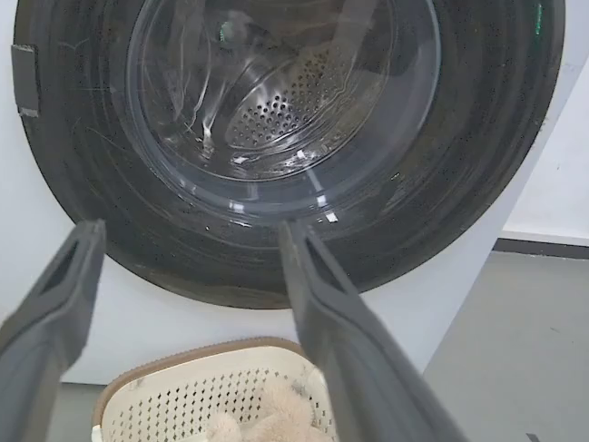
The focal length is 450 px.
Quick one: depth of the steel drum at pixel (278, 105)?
0.514 metres, roughly.
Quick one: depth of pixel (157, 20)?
0.411 metres, roughly.
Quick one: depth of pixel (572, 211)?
1.332 metres, roughly.
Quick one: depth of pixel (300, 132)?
0.535 metres, roughly.
